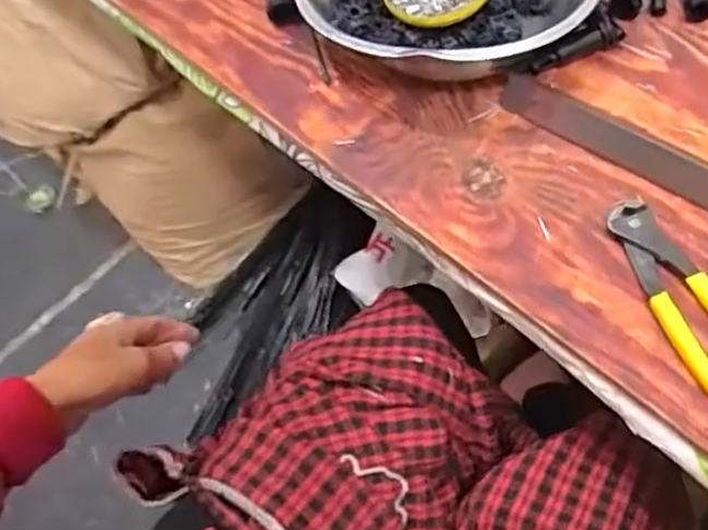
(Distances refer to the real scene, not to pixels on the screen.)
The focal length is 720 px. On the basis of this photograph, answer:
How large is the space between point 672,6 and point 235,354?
961 millimetres

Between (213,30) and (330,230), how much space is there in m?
0.64

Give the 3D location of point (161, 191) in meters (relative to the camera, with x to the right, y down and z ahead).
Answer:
(-0.291, -0.122, 1.190)

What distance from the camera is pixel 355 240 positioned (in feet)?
3.89

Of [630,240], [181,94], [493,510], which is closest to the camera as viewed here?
[630,240]

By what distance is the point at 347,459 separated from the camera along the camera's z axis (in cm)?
61.4

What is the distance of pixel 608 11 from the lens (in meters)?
0.51

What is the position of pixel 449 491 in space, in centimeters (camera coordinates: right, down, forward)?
(9.0, 19.8, 67.6)

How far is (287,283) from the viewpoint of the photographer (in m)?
1.27

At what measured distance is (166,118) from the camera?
1038 mm

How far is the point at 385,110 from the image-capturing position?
0.53 meters

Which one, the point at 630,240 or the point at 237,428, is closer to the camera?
the point at 630,240

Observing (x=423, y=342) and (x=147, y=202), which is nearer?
(x=423, y=342)

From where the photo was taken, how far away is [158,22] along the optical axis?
0.59 meters

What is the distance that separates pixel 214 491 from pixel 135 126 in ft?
2.08

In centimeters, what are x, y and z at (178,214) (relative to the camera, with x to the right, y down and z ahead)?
(-27.5, -9.0, 123.3)

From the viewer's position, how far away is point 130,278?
1406 millimetres

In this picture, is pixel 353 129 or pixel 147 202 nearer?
pixel 353 129

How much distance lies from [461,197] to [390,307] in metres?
0.25

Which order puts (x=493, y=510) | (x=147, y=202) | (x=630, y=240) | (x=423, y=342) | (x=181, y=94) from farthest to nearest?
(x=147, y=202)
(x=181, y=94)
(x=423, y=342)
(x=493, y=510)
(x=630, y=240)

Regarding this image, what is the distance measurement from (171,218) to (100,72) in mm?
312

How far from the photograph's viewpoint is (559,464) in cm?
60.8

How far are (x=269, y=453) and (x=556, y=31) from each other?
0.39 meters
